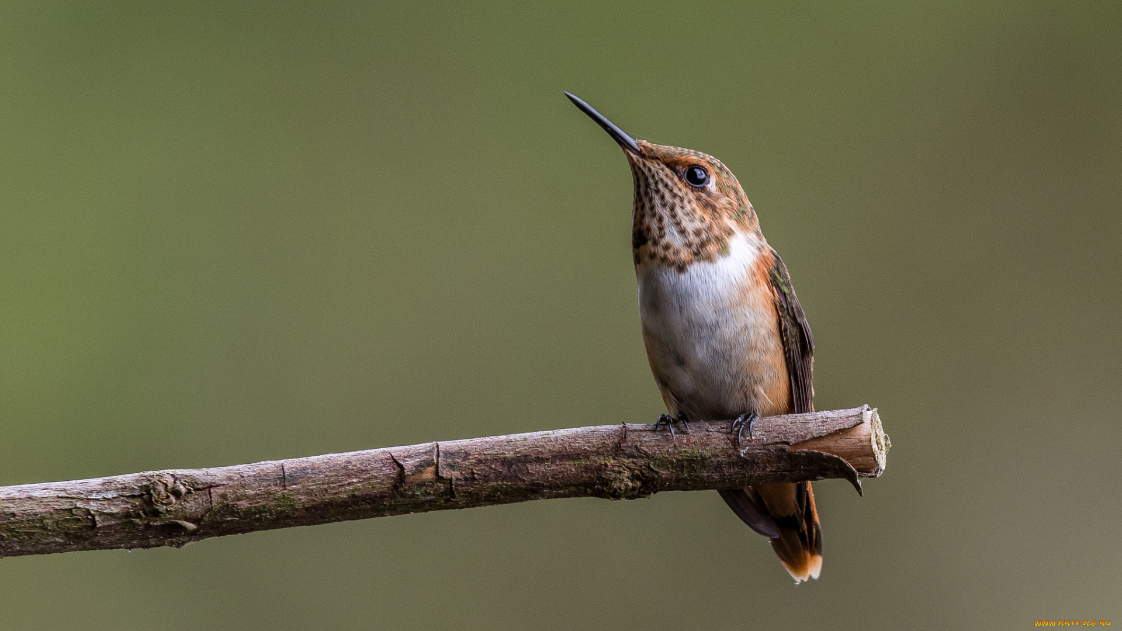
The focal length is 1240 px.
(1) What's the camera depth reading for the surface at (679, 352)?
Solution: I'd estimate 176 millimeters.
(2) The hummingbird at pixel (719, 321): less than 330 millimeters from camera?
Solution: Yes.
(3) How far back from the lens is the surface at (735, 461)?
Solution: It's roughly 156 millimeters from the lens.
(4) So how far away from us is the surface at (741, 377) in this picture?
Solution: 176 millimeters or so.
